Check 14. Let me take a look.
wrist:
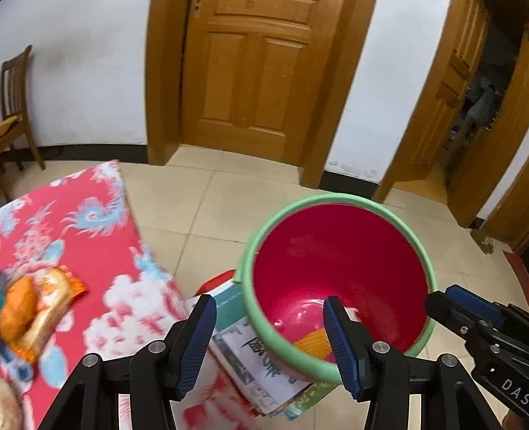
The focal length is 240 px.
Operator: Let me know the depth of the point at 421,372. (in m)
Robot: 0.056
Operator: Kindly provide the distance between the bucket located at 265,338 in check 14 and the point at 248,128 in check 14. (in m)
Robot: 1.344
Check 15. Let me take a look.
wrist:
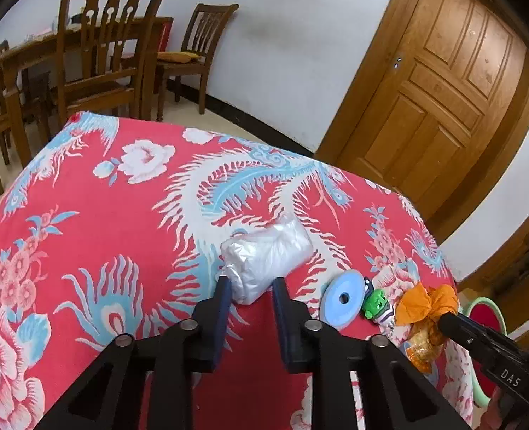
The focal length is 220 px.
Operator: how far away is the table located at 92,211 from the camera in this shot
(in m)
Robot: 0.132
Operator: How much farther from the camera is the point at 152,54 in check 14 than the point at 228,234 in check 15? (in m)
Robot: 0.711
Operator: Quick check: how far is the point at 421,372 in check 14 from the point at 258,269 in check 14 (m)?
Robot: 0.246
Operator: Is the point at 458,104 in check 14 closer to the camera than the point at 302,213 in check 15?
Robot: No.
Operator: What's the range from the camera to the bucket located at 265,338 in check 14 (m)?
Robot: 0.198
